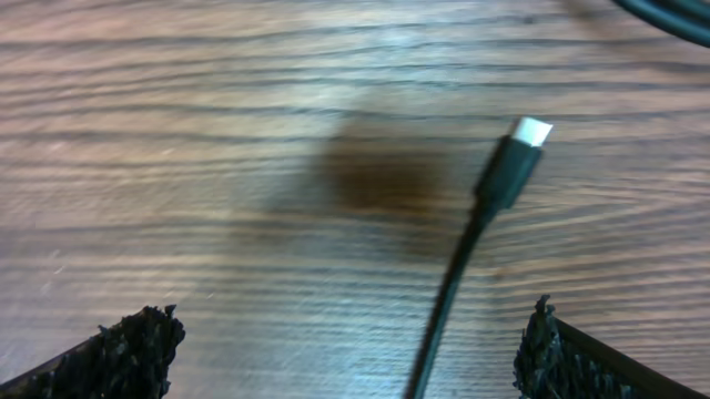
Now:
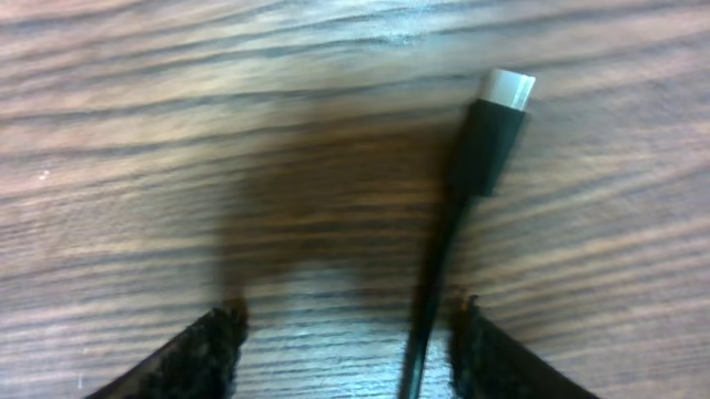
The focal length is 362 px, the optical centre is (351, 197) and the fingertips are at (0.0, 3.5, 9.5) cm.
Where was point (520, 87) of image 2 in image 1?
[540, 131]
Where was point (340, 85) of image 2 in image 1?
[406, 113]
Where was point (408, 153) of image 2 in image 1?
[450, 169]
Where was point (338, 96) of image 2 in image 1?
[403, 121]
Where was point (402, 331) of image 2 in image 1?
[426, 308]
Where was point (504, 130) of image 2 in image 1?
[525, 161]
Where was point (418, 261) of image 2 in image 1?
[449, 253]
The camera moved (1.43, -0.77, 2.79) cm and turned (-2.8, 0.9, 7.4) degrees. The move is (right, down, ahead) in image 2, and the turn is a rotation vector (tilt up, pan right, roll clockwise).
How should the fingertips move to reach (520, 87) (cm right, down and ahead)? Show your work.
Match in image 1: (540, 131)
Lens distortion: small
Without the rotation = (540, 131) rotated by (2.8, -0.9, -7.4) degrees = (524, 90)
Shift in x = 524 − 520 = 4 px, too small to triangulate
Depth ≈ 8.3 cm
Right of the camera = (x − centre x) × depth ÷ focal length = (520 − 351) × 8.3 ÷ 362 = 3.9 cm
Down from the camera = (y − centre y) × depth ÷ focal length = (87 − 197) × 8.3 ÷ 362 = -2.5 cm
From the fingertips = (right, down, depth) − fingertips = (3.9, -2.5, 8.3) − (0.0, 3.5, 9.5) = (3.9, -6.0, -1.2) cm
Between the fingers? no
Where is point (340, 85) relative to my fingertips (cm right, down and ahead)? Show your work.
Match in image 1: (406, 113)
Lens distortion: small
Without the rotation = (406, 113) rotated by (2.8, -0.9, -7.4) degrees = (388, 88)
Shift in x = 388 − 340 = 48 px
Pixels from centre = 388 − 351 = 37 px
Depth = (focal length × move right − pixels from centre × move ahead) ÷ shift = (362 × 1.43 − 37 × 2.79) ÷ 48 = (517.66 − 103.23) ÷ 48 = 414.43 ÷ 48 = 8.6 cm
Right of the camera = (x − centre x) × depth ÷ focal length = (340 − 351) × 8.6 ÷ 362 = -0.3 cm
Down from the camera = (y − centre y) × depth ÷ focal length = (85 − 197) × 8.6 ÷ 362 = -2.7 cm
From the fingertips = (right, down, depth) − fingertips = (-0.3, -2.7, 8.6) − (0.0, 3.5, 9.5) = (-0.3, -6.2, -0.9) cm
Between the fingers? no
